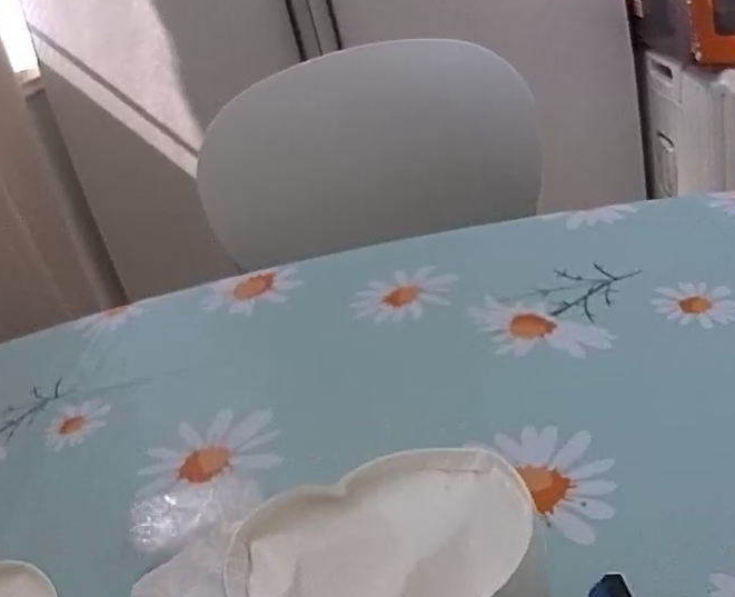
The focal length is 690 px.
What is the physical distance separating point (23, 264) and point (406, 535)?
0.801 m

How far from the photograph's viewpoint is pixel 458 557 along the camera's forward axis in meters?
0.094

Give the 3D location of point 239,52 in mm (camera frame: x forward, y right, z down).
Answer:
(1084, -216, -415)

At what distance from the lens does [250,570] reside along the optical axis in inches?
3.83

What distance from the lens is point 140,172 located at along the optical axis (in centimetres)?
119.4

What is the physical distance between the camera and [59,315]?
82.1 cm

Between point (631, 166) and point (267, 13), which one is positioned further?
point (631, 166)

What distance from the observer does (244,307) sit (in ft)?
1.265

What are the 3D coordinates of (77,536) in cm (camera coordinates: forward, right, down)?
(24.8, -12.0, 9.1)

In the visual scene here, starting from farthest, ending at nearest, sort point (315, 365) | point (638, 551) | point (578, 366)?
point (315, 365), point (578, 366), point (638, 551)

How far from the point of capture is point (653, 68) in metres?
1.000

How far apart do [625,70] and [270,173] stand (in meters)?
0.655

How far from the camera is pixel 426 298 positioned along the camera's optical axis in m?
0.339

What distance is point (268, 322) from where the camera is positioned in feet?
1.190

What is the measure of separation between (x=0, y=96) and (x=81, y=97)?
0.213 m

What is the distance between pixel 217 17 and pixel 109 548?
1.004 meters

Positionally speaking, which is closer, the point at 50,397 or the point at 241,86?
the point at 50,397

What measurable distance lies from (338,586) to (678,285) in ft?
0.847

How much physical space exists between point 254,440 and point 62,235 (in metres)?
1.005

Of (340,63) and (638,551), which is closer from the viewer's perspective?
(638,551)

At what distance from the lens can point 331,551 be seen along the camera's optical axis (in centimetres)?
9.9

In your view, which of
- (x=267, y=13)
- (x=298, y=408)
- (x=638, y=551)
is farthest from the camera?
(x=267, y=13)

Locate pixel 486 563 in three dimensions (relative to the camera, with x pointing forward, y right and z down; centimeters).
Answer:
(9.2, 1.7, 3.8)
